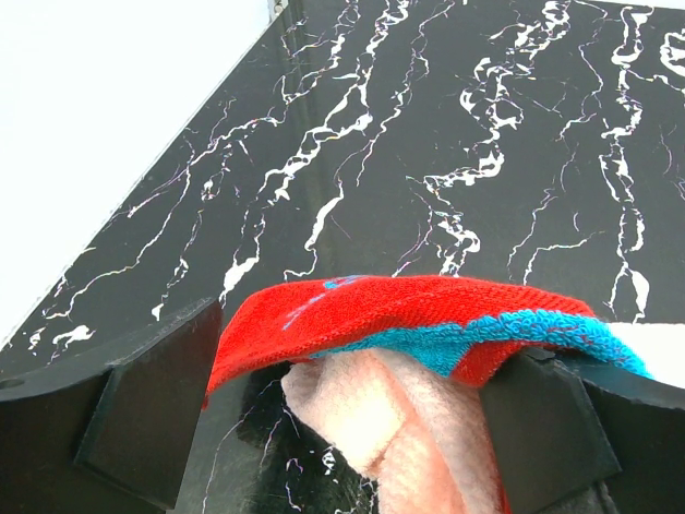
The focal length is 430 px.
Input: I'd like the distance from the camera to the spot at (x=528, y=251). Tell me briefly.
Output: 26.3 centimeters or so.
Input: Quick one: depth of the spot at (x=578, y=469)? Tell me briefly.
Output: Estimated at 7.9 centimeters.
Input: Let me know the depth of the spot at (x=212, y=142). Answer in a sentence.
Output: That's 34.4 centimeters.
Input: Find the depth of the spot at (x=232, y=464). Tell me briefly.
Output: About 20.7 centimeters from the camera.
